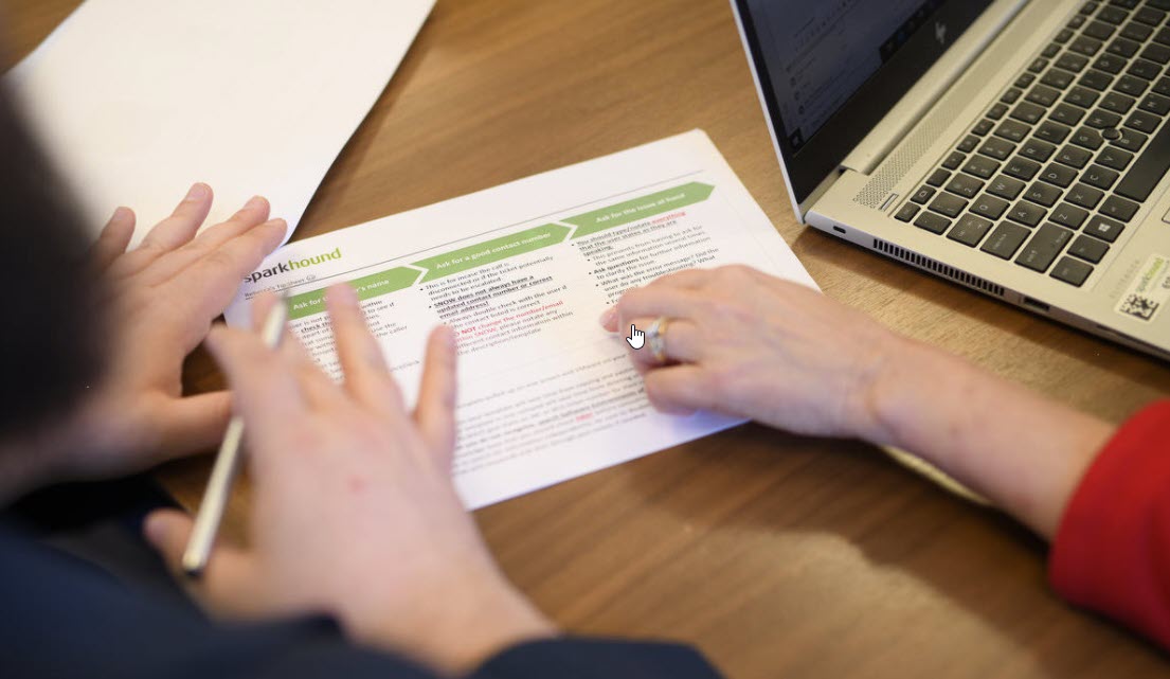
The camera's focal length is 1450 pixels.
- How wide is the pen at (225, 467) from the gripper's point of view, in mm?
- 9 mm.
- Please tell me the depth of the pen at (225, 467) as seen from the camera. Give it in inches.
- 22.7 in.
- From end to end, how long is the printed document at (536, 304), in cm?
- 27.1 cm.
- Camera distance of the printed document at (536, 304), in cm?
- 68.9 cm.
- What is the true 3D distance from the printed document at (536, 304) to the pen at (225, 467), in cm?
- 17.8 cm.
